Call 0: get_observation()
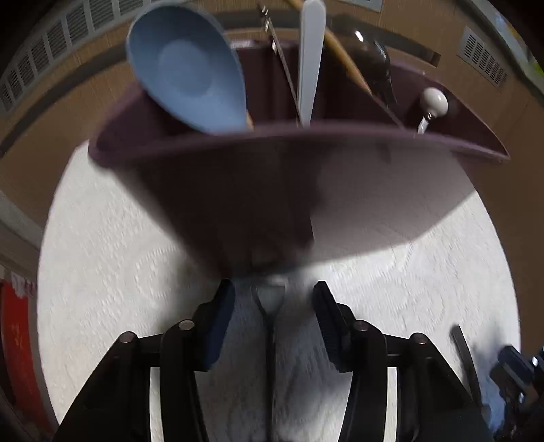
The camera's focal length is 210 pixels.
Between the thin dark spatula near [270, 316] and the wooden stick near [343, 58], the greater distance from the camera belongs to the thin dark spatula.
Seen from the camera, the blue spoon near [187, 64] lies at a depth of 0.05m.
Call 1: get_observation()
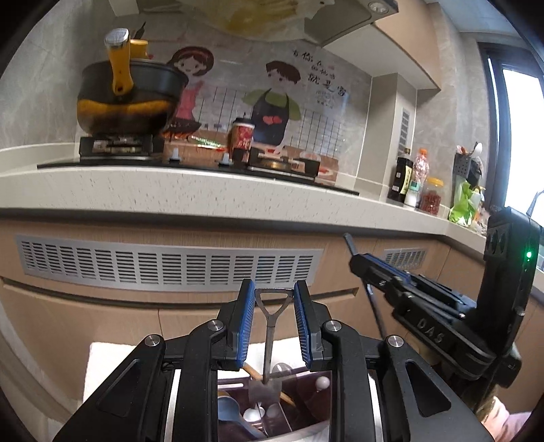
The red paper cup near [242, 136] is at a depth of 0.71m.
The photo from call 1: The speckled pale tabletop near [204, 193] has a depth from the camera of 0.24m.
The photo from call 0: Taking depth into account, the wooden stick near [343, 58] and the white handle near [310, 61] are 0.02m apart.
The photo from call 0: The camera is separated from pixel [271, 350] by 0.11m.
